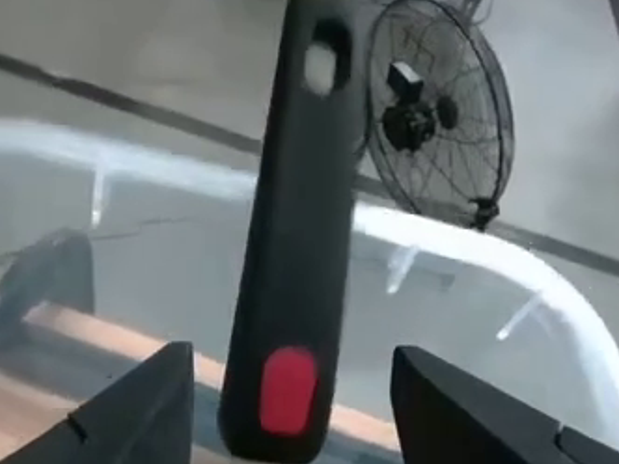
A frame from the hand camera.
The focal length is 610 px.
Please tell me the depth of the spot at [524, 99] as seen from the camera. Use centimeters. roughly 255 cm
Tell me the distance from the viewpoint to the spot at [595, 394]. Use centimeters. roughly 15 cm
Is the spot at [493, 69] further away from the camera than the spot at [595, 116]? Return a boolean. false
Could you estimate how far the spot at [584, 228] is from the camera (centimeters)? roughly 205 cm
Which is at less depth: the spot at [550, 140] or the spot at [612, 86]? the spot at [550, 140]
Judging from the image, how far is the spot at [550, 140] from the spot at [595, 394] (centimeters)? roughly 240 cm
